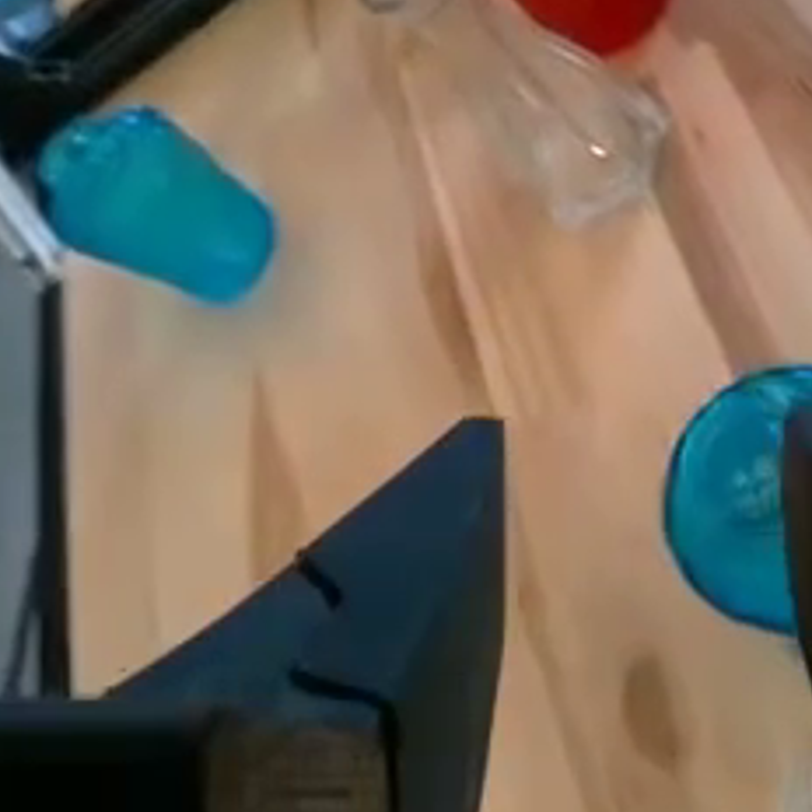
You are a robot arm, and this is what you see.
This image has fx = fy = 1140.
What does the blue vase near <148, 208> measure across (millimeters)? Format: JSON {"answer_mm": 63}
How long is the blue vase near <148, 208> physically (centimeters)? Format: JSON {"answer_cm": 10.4}
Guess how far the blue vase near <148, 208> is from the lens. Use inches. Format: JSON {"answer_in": 18.9}
